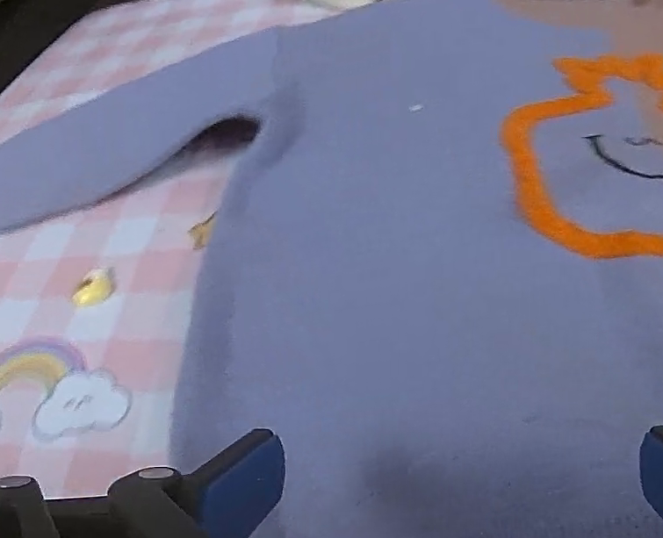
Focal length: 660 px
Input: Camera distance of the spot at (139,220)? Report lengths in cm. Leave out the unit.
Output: 32.7
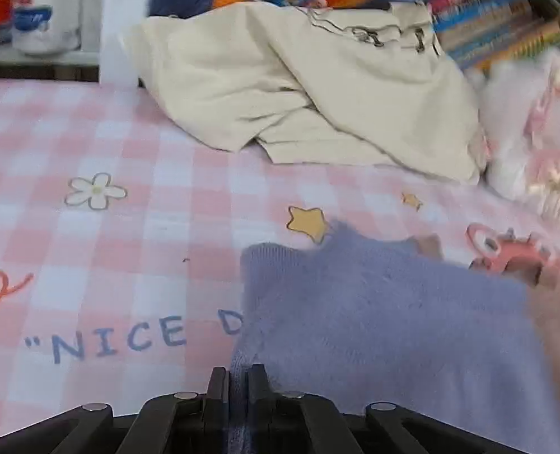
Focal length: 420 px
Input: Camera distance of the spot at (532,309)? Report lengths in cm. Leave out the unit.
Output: 25.0
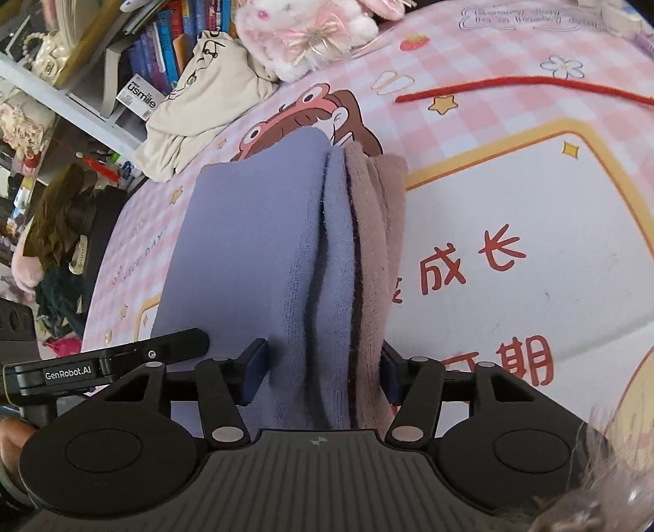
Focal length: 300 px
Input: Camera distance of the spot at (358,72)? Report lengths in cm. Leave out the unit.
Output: 29.8
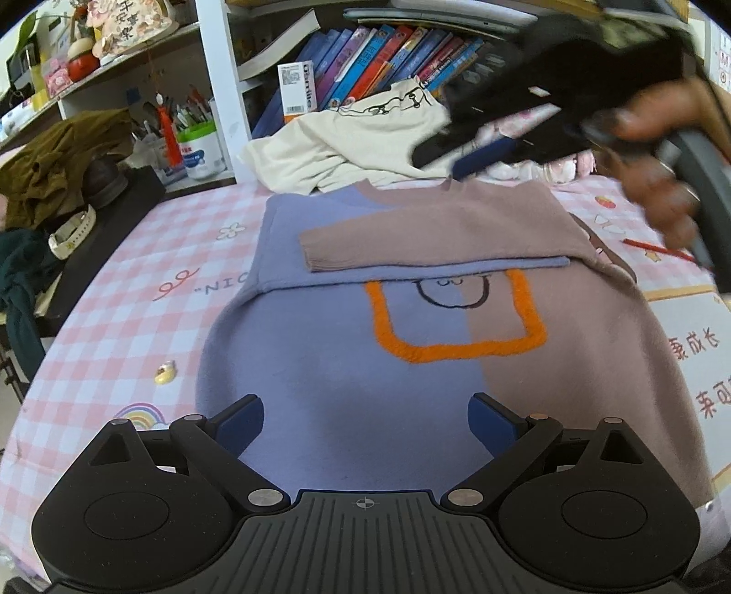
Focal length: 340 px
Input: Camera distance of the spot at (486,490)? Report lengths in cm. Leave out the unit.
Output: 6.2
